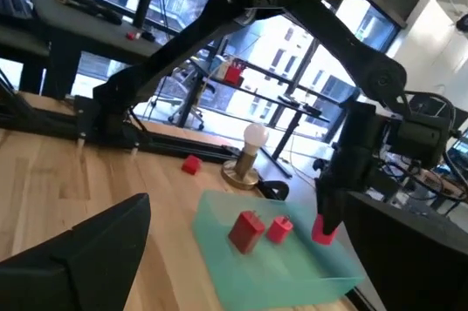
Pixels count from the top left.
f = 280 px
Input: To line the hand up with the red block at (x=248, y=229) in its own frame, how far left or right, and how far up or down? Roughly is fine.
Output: Right: 3 centimeters and down: 23 centimeters.
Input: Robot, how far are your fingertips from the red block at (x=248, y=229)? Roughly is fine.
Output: 38 centimeters.
